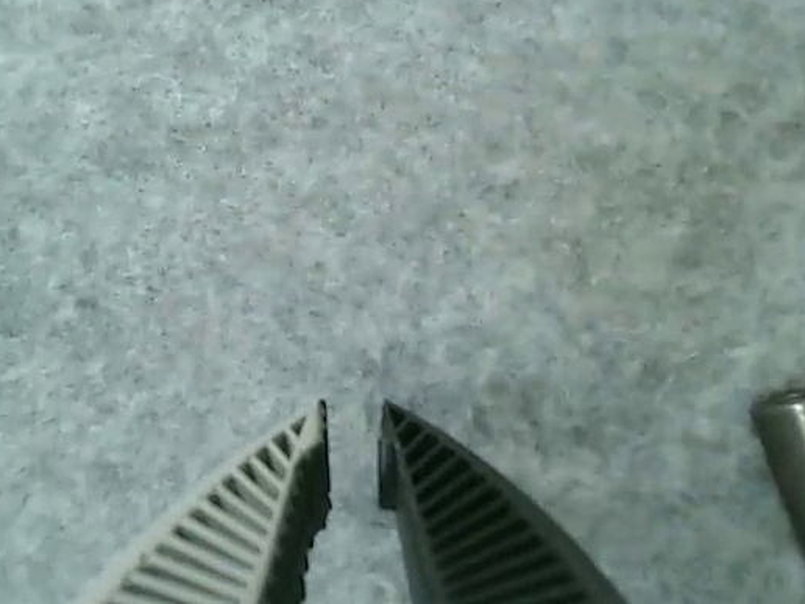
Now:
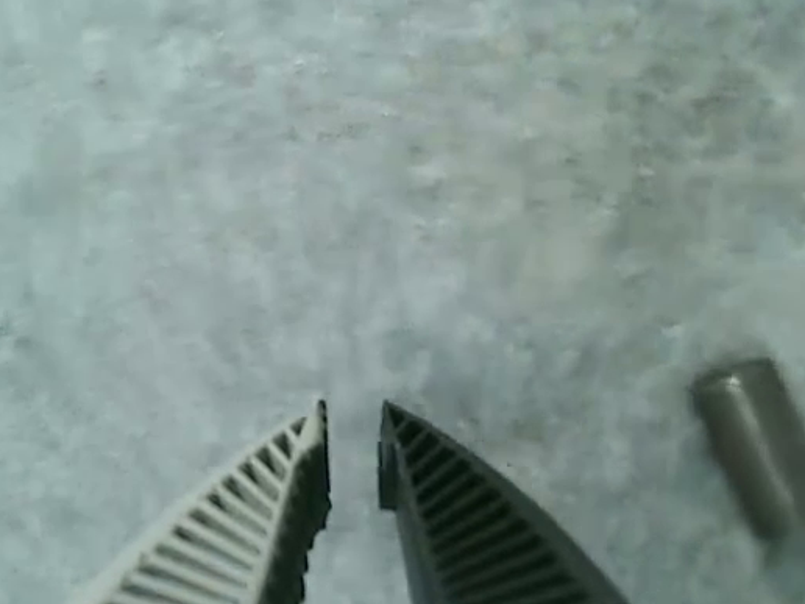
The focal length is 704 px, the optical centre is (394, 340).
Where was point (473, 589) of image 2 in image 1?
on the gripper
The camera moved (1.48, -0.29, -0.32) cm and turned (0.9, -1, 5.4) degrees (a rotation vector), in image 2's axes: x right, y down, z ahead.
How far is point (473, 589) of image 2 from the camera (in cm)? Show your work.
Same point in image 1: it moves with the camera, so can't triangulate
Depth ≈ 8.8 cm
